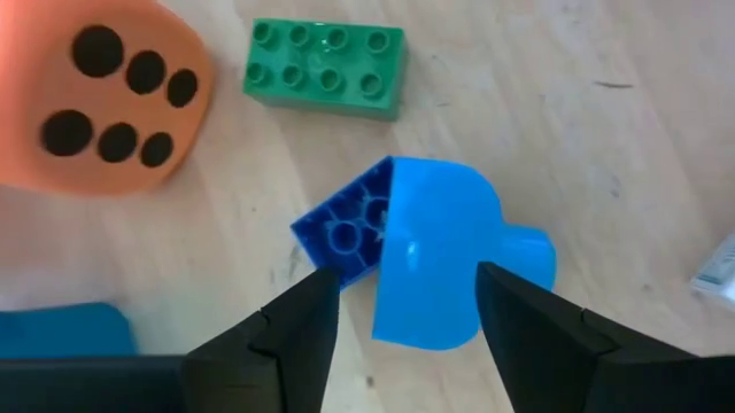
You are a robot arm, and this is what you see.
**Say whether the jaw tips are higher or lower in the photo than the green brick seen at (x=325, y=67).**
In the photo, the jaw tips appear lower than the green brick seen at (x=325, y=67).

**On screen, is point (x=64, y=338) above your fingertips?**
No.

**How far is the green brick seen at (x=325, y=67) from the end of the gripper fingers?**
My estimate: 86 millimetres.

